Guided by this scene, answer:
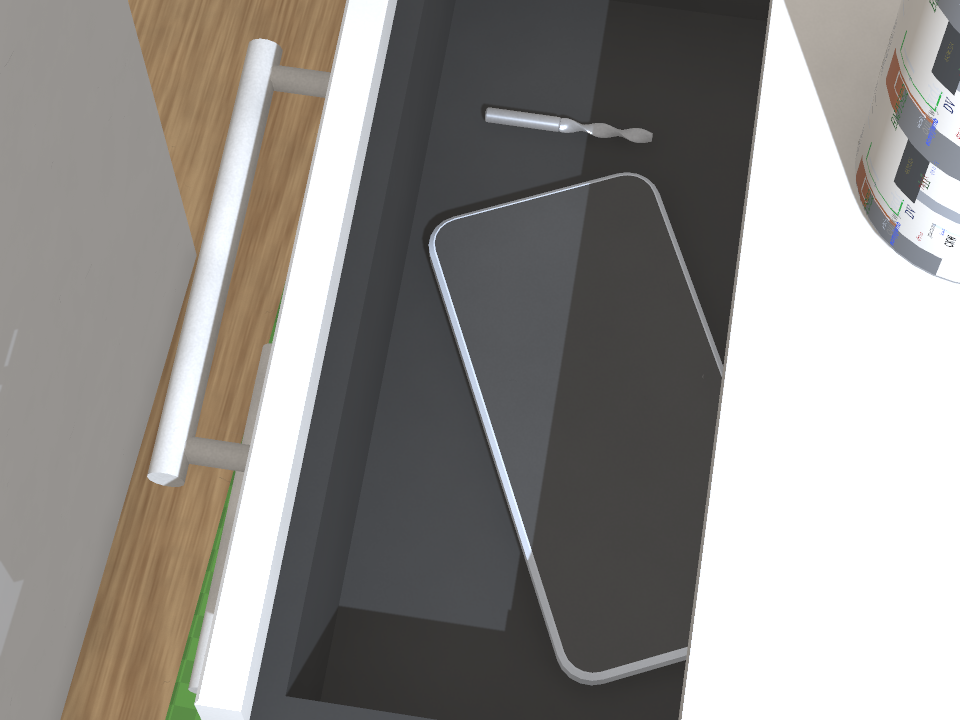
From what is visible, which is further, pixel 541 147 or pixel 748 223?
pixel 541 147

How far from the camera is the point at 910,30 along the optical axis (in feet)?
1.713

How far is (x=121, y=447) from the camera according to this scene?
209.2 centimetres

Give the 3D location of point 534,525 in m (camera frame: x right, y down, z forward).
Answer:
(0.016, 0.050, 0.677)

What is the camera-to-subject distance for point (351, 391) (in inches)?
24.87

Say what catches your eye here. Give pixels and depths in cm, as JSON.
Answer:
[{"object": "phone", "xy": [591, 408], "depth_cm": 69.2}]

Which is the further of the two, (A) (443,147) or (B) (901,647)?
(A) (443,147)

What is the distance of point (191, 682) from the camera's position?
0.858 meters

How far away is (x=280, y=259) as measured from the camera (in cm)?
224.8

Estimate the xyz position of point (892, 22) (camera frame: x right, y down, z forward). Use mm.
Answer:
(114, -93, 623)

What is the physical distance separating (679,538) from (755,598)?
120mm

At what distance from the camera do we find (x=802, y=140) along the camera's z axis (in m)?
0.608

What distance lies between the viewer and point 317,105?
231.9 centimetres

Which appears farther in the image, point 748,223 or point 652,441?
point 652,441

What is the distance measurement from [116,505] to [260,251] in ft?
1.003

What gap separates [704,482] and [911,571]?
131mm

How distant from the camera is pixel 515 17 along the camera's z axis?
75.9 cm

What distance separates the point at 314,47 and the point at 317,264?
1762 mm
